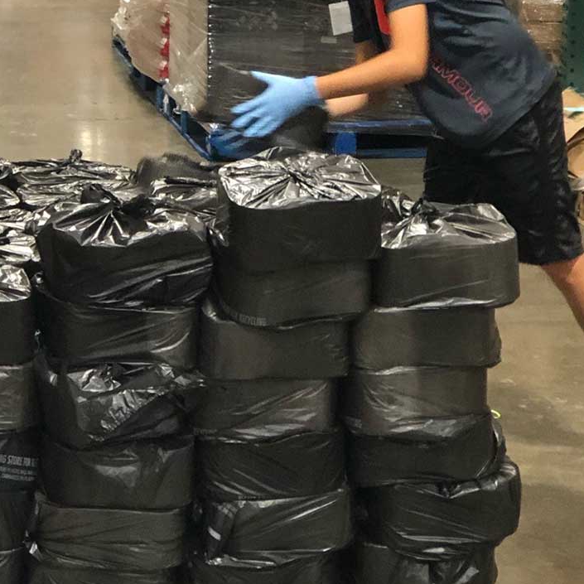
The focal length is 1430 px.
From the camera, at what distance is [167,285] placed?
282cm

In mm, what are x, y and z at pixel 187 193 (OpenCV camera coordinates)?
(-241, -227, 3279)

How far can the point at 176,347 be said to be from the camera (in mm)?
2851

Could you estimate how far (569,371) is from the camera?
475 cm

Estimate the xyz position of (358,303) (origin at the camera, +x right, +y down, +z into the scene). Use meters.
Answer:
(0.13, 0.02, 2.89)

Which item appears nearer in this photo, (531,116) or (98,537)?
(98,537)

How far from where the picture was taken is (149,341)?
9.29 ft

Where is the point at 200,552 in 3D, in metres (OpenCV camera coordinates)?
(-0.19, 0.54, 2.96)

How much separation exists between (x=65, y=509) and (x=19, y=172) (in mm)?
1110

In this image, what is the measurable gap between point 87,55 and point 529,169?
6502 millimetres

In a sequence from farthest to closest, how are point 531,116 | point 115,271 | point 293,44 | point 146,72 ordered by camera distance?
point 146,72, point 293,44, point 531,116, point 115,271

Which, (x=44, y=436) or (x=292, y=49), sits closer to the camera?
(x=44, y=436)

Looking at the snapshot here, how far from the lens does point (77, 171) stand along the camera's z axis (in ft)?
12.1

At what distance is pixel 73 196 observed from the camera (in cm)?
334

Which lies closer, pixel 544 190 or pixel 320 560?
pixel 320 560

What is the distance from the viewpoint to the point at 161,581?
296cm

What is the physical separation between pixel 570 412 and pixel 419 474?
1.57m

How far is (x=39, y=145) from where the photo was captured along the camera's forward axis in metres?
7.49

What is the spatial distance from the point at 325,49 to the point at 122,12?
257cm

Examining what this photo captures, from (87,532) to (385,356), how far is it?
705mm

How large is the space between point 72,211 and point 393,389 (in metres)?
0.75

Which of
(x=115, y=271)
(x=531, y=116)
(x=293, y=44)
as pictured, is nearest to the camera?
(x=115, y=271)

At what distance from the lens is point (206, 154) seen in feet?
23.8
